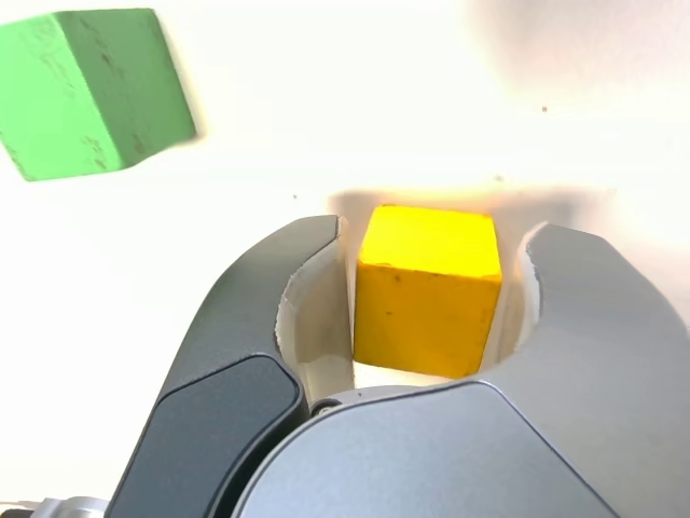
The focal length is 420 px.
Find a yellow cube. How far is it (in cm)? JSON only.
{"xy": [427, 289], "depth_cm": 11.1}
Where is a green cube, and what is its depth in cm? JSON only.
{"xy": [92, 90], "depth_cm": 10.9}
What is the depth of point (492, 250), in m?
0.120
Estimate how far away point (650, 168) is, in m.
0.126
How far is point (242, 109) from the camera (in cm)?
14.3
